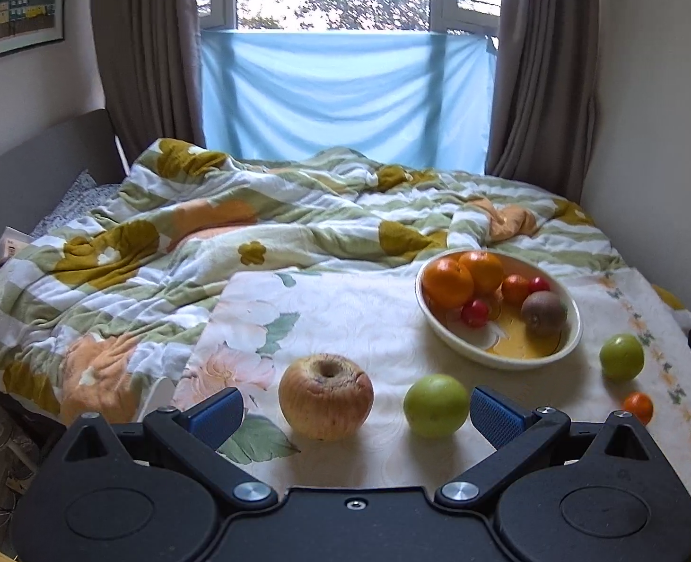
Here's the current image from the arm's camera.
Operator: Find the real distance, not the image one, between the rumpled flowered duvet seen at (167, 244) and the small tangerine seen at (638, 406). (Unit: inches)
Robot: around 39.6 inches
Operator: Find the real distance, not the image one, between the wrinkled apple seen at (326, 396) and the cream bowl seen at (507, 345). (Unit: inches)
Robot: around 8.3 inches
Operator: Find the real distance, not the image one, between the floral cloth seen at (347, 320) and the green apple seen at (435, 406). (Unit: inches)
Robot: around 6.2 inches
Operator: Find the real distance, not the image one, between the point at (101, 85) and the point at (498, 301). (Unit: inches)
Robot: around 67.8 inches
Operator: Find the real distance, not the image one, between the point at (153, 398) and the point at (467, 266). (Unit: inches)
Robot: around 13.6 inches
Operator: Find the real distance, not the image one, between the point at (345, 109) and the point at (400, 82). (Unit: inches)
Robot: around 10.6 inches
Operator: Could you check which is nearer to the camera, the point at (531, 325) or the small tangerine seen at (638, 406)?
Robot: the small tangerine seen at (638, 406)
